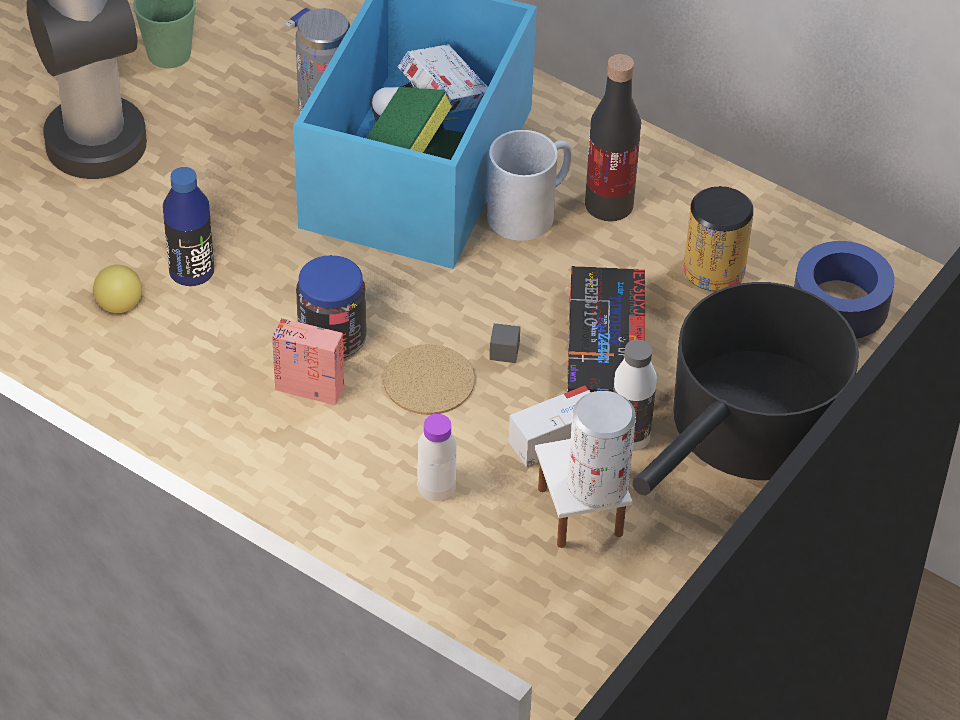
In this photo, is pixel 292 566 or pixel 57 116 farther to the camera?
pixel 57 116

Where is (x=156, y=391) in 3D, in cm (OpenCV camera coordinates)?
(-37.0, 3.6, 296.1)

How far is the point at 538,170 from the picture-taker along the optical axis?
10.323 feet

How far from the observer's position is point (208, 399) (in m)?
2.955

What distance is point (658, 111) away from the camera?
12.162ft

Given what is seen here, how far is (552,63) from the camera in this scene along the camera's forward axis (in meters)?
3.778

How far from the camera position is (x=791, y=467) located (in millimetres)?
2743

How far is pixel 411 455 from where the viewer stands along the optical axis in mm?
2906

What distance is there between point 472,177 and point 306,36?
0.931 feet

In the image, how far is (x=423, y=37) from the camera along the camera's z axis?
3.252 meters

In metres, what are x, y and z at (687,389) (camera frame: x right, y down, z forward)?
(0.229, 0.033, 2.863)

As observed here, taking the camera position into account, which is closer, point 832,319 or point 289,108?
point 832,319

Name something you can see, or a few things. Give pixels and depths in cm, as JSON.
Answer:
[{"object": "bottle", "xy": [188, 230], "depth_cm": 300.2}]

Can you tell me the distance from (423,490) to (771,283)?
18.20 inches

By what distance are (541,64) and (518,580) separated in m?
1.206

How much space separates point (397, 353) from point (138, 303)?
31.6 cm

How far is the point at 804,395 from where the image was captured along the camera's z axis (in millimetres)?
2973

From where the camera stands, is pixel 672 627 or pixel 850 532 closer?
pixel 672 627
